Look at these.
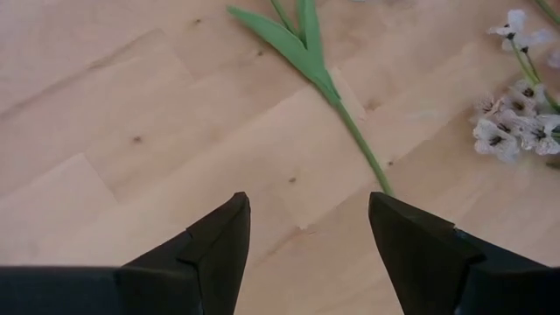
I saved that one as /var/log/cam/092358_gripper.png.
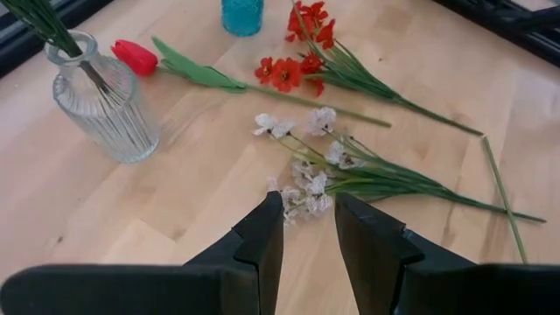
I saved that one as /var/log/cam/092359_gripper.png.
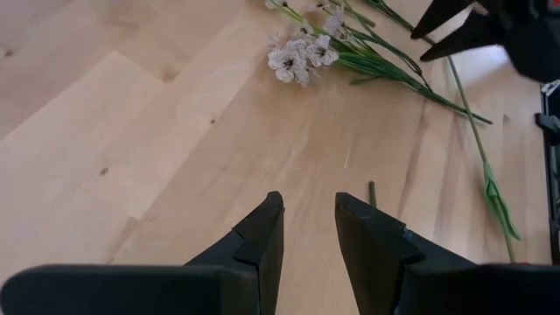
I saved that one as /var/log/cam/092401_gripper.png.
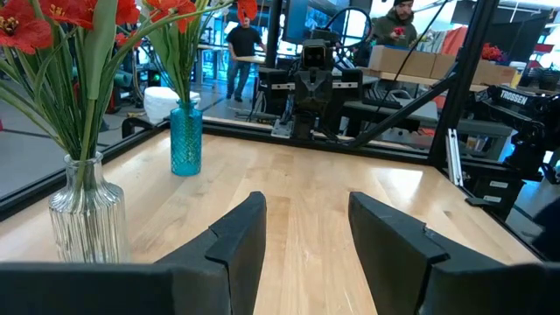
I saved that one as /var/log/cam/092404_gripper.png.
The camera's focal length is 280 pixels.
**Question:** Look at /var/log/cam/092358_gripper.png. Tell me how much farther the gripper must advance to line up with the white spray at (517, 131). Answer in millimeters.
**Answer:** approximately 124mm

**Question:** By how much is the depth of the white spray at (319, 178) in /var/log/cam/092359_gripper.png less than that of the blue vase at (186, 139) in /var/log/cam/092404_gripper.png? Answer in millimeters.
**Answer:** 225mm

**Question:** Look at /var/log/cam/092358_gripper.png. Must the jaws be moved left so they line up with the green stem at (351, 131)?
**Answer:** no

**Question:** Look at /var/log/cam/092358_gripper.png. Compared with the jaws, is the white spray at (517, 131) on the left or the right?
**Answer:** right

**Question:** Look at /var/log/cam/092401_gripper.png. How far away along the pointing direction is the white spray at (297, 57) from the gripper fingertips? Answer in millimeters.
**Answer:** approximately 163mm

